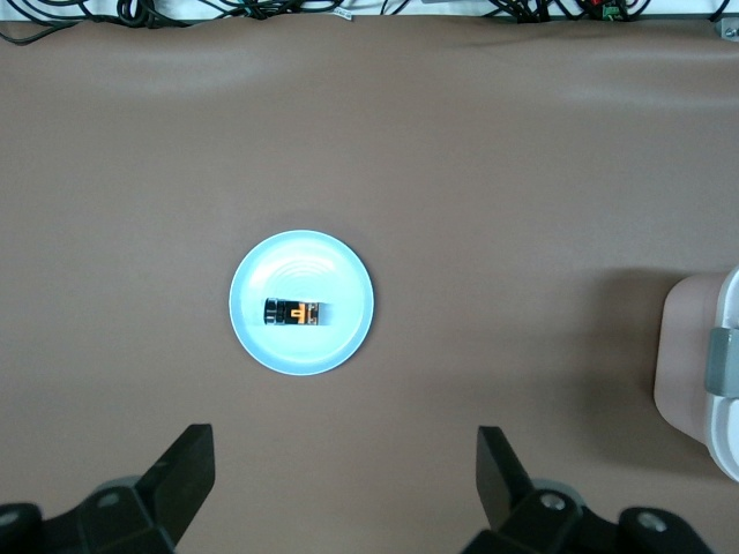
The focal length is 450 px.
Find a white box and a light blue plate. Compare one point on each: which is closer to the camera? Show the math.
White box: at (691, 369), depth ≈ 47.5 cm
Light blue plate: at (303, 263), depth ≈ 58.6 cm
Depths: 47.5 < 58.6
Answer: white box
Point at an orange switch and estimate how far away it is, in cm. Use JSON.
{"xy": [293, 312], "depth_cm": 55.3}
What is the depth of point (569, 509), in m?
0.102
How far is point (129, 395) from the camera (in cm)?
59.5
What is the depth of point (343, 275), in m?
0.583
